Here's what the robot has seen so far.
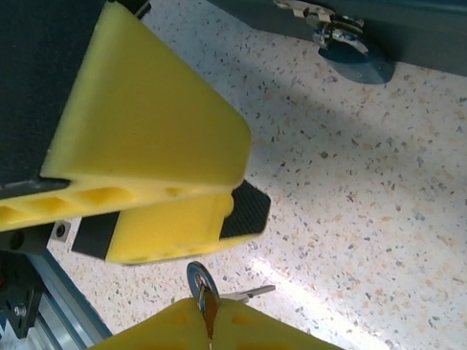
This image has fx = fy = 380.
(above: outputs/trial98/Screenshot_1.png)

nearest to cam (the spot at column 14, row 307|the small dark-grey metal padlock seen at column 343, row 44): The small dark-grey metal padlock seen at column 343, row 44
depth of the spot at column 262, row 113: 21.0 cm
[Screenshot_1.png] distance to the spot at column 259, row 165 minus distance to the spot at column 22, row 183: 15.0 cm
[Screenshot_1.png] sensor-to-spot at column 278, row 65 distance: 20.6 cm
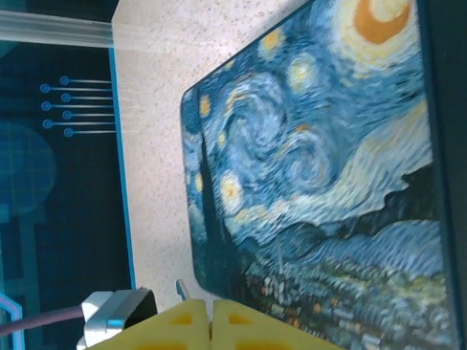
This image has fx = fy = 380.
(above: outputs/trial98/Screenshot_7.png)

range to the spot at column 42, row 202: 70.0 cm
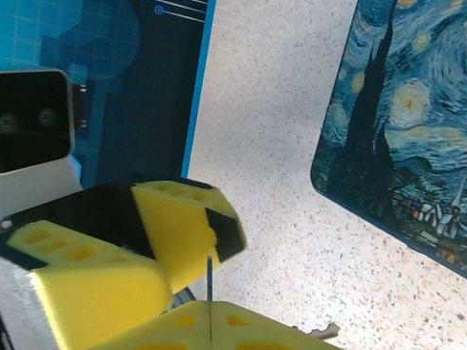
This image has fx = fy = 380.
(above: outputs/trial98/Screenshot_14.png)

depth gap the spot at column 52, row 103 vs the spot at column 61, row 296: 6.1 cm
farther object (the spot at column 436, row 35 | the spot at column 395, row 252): The spot at column 395, row 252
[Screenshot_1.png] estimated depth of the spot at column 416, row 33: 13.1 cm
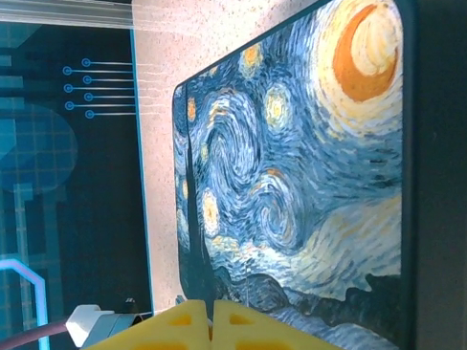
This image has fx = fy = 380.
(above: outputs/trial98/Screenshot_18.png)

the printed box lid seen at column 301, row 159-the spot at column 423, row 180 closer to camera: The spot at column 423, row 180
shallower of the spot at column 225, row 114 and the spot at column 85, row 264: The spot at column 225, row 114
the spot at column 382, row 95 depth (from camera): 7.9 cm
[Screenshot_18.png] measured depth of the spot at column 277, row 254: 12.3 cm
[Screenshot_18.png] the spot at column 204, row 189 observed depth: 18.4 cm
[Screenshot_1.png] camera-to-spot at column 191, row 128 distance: 7.3 cm
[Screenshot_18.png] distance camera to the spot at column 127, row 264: 77.5 cm
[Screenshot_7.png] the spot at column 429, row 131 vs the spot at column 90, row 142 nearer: The spot at column 429, row 131
